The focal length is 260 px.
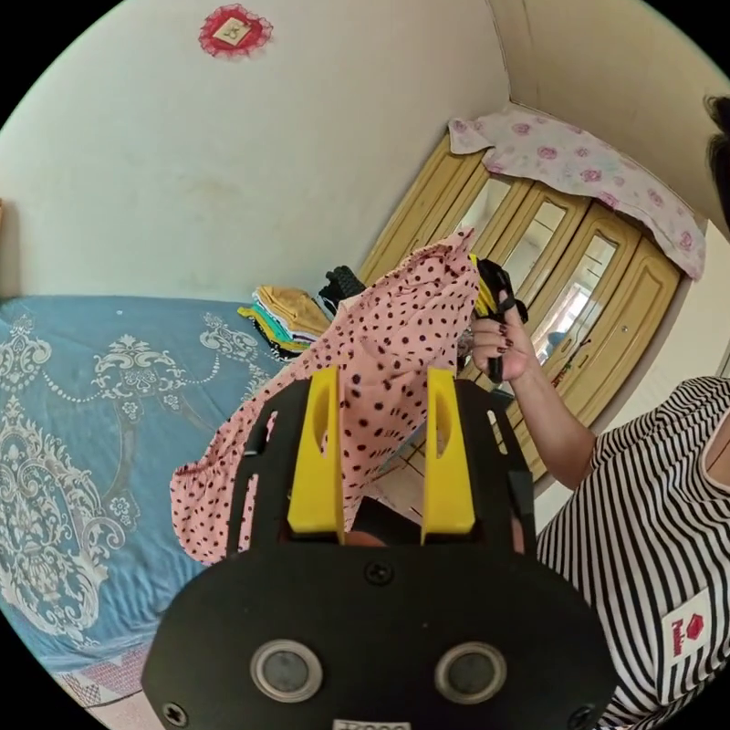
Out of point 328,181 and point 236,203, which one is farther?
point 328,181

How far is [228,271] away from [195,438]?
3.218ft

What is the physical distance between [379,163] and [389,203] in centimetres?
37.8

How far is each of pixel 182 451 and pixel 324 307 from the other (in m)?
1.185

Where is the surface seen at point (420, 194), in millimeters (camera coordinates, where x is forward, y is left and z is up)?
(1690, -401, 1299)

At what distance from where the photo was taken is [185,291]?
1.080 m

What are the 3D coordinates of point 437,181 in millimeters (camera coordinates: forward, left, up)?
(1608, -522, 1389)

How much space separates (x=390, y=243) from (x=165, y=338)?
64.74 inches

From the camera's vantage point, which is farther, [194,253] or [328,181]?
[328,181]

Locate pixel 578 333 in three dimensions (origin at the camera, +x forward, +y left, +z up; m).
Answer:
(1.277, -1.341, 0.220)

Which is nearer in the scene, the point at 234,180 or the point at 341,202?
the point at 234,180

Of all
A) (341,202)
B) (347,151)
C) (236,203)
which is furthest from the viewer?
(341,202)

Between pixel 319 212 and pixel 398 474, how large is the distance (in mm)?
1931

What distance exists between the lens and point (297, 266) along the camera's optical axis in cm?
155.8

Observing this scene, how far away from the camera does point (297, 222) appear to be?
4.388 ft

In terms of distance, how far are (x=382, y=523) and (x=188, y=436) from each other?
1.781 ft

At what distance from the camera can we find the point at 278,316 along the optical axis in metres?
1.124

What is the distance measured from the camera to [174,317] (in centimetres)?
91.7

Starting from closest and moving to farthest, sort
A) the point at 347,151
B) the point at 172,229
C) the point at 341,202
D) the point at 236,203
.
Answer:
the point at 172,229 < the point at 236,203 < the point at 347,151 < the point at 341,202

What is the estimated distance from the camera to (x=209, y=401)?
696mm

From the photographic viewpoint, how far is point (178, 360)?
0.748m

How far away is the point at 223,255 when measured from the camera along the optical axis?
44.50 inches

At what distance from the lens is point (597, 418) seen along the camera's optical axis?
123.5cm
